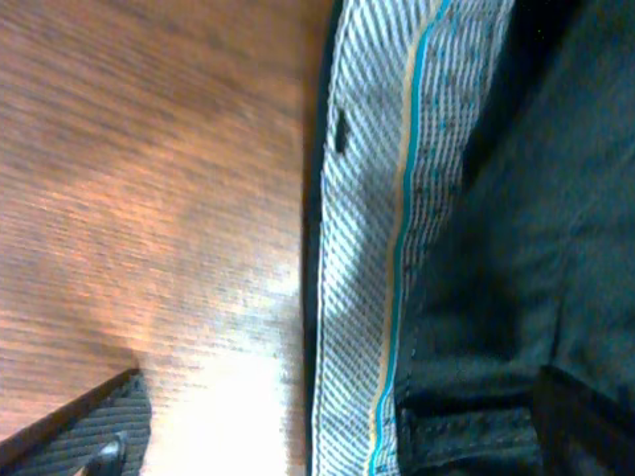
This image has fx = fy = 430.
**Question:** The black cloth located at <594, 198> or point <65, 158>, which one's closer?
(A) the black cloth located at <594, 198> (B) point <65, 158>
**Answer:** (B) point <65, 158>

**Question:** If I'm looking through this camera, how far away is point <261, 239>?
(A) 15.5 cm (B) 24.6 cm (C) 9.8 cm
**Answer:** (C) 9.8 cm

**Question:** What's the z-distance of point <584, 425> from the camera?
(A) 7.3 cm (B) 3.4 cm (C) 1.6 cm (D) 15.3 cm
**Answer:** (A) 7.3 cm

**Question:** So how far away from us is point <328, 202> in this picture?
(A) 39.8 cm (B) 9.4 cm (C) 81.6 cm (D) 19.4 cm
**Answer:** (B) 9.4 cm

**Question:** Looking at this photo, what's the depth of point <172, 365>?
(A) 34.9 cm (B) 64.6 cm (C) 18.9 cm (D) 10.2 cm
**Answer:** (D) 10.2 cm

